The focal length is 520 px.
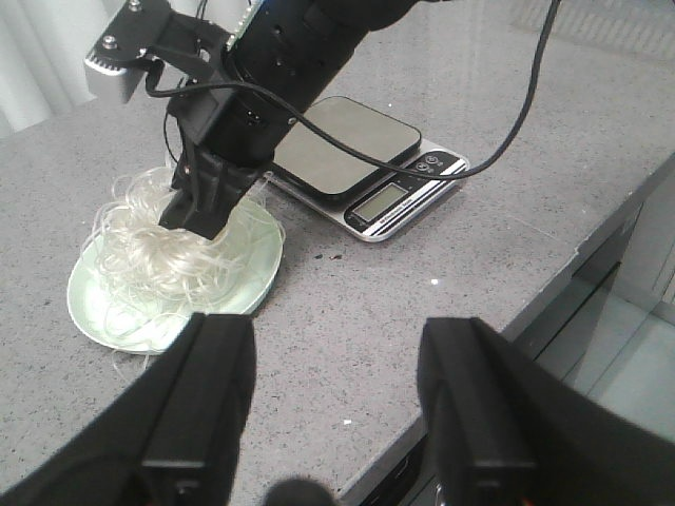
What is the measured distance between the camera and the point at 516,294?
409 mm

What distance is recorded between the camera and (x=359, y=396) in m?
0.360

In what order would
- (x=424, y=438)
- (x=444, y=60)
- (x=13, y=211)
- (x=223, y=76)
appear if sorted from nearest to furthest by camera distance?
(x=223, y=76), (x=424, y=438), (x=13, y=211), (x=444, y=60)

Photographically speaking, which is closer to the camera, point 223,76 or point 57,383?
point 223,76

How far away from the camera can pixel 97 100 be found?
0.732 m

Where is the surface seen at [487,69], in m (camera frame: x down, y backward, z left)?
(-0.211, -0.681, -0.196)

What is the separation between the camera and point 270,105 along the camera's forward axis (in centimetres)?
30.6

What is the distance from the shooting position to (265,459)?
0.336 m

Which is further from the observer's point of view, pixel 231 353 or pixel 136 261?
pixel 136 261

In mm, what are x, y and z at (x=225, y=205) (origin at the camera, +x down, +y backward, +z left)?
(-17, -355, 78)

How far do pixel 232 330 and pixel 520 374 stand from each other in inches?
2.12

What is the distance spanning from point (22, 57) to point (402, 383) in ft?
2.107

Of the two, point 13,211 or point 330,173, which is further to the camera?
point 13,211

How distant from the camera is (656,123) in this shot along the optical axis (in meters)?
0.553

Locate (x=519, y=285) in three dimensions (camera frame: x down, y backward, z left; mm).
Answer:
(44, -416, -145)

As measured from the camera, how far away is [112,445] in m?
0.073

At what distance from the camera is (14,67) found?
2.174ft

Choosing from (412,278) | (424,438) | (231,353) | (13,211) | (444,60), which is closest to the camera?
(231,353)

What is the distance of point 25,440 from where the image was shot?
364mm

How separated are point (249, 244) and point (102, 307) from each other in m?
0.135

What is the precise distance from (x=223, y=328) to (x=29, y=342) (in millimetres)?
404

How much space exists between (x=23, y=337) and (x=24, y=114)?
38.7 centimetres

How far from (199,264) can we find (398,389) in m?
0.176
